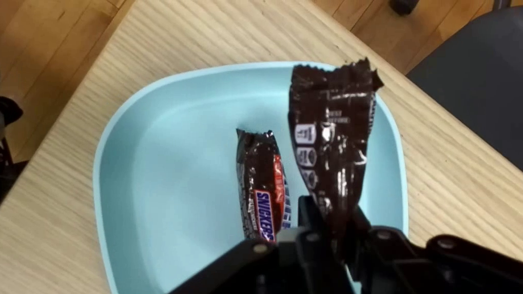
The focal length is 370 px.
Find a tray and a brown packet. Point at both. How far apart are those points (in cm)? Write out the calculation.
Tray: at (179, 180), depth ≈ 24.5 cm
Brown packet: at (330, 143), depth ≈ 13.6 cm
Gap across the image ≈ 7.9 cm
Depth gap = 24.5 - 13.6 = 10.9 cm
Total distance = √(gap across the image² + depth gap²) = √(7.9² + 10.9²) = 13.5 cm
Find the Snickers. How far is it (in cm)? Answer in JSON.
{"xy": [260, 195], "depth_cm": 22.1}
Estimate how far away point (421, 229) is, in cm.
27.5
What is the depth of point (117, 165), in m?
0.23
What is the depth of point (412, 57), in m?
1.01
